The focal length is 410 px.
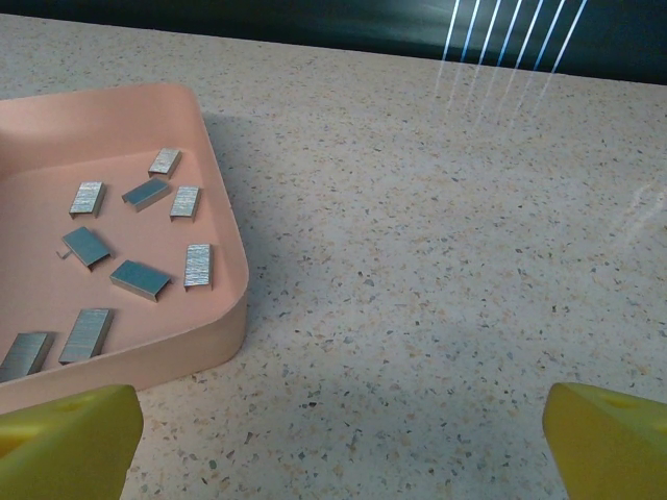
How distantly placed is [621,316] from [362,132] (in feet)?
0.655

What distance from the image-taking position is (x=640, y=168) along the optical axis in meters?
0.293

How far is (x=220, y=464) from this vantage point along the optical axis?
0.496 feet

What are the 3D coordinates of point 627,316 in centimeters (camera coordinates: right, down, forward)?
(14.9, 3.2, 20.6)

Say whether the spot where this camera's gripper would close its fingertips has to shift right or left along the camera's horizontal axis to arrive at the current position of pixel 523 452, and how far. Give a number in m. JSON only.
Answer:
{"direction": "right", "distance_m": 0.073}

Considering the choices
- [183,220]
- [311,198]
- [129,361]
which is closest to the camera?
[129,361]

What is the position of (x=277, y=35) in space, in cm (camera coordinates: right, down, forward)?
(-6.0, -23.0, 42.6)

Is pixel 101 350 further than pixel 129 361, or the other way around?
pixel 101 350

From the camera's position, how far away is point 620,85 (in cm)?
37.9

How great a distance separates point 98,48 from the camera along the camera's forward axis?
14.64 inches

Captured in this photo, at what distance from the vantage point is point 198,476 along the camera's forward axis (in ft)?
0.486

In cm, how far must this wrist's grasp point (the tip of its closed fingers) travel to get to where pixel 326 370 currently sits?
8.7

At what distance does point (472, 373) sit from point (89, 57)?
40.2 centimetres

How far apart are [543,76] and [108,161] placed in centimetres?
38.1

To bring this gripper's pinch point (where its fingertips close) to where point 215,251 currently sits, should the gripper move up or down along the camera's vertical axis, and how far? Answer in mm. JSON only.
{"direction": "up", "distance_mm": 36}

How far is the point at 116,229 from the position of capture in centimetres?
22.4

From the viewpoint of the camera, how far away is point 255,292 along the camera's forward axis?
20.3cm

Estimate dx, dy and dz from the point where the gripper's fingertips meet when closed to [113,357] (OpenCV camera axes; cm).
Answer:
(-7.5, 0.0, 4.1)

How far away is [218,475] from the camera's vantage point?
0.149m

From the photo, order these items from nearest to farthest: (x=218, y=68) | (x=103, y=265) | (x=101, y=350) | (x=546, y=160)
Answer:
(x=101, y=350), (x=103, y=265), (x=546, y=160), (x=218, y=68)

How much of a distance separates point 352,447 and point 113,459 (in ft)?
0.317

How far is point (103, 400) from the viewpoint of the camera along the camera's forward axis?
0.081m

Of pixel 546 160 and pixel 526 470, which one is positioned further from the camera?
pixel 546 160

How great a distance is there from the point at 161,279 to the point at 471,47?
1.237 feet

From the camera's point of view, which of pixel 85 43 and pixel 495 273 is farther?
pixel 85 43

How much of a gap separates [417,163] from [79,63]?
306 millimetres

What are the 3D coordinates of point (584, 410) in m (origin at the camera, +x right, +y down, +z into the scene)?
(0.049, 0.031, 0.080)
